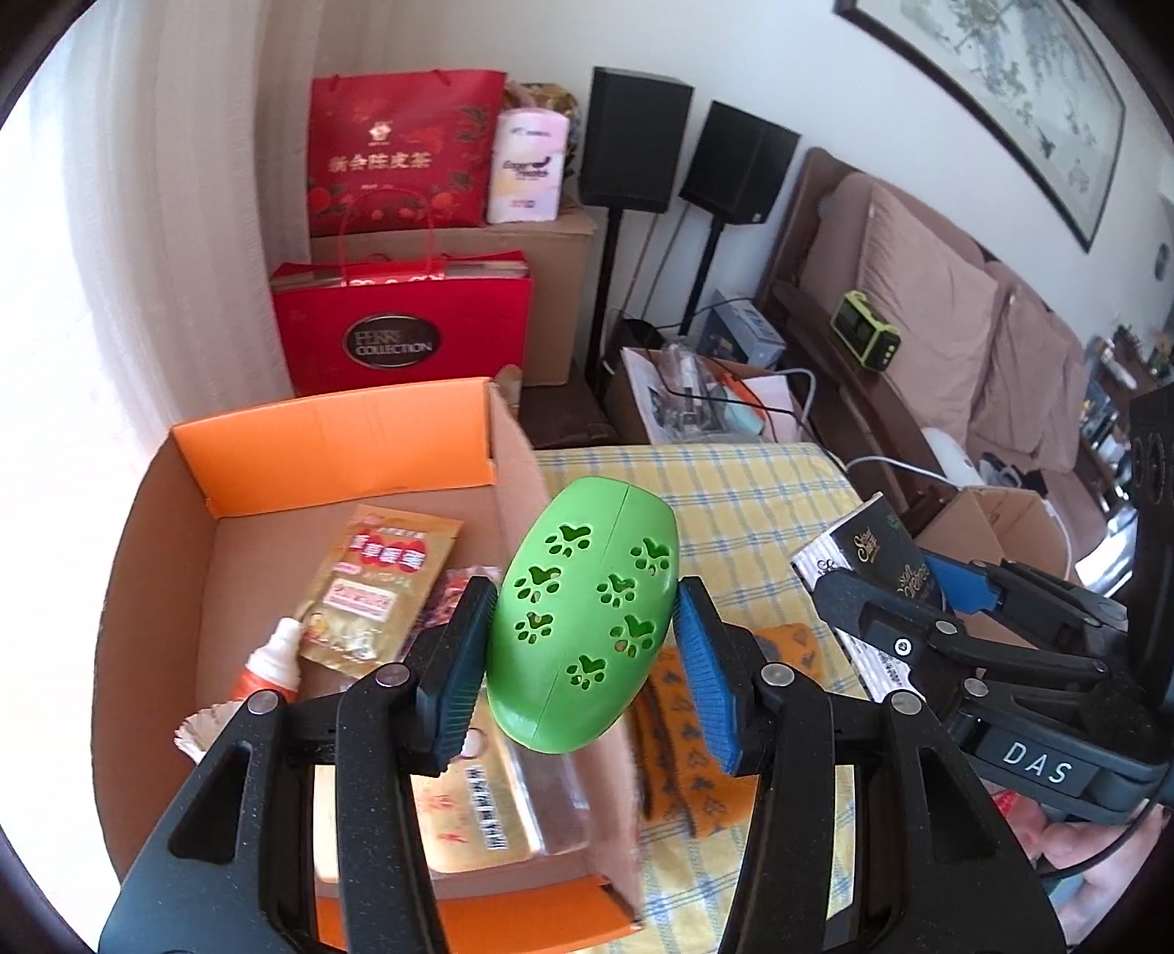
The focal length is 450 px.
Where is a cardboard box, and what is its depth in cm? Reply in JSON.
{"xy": [242, 501], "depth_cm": 26.7}
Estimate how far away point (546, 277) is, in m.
0.565
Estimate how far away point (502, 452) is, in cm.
28.3
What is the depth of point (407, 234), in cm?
46.3
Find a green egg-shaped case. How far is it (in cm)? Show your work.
Pixel: (588, 588)
Edge pixels: (504, 579), (656, 652)
Apparent size = √((656 - 504)² + (652 - 579)²) = 169 px
Physical size ≈ 4.1 cm
Depth = focal length · physical size / apparent size = 450 · 4.1 / 169 = 10.9 cm
